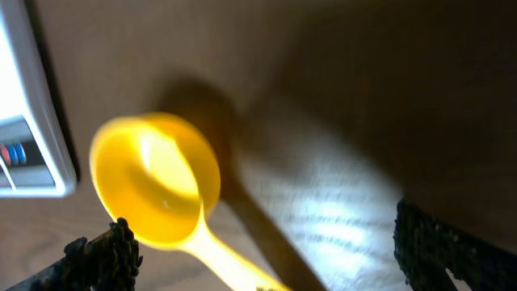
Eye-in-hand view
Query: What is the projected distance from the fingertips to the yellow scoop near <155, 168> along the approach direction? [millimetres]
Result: The yellow scoop near <155, 168> is 56 mm ahead.
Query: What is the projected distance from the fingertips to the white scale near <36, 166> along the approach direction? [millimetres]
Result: The white scale near <36, 166> is 96 mm ahead.
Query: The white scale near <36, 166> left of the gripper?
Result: yes
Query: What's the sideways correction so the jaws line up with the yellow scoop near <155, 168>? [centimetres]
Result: Maybe 5.7 cm left.
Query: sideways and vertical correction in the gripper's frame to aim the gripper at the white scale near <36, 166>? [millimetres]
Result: It's 164 mm left and 25 mm down.
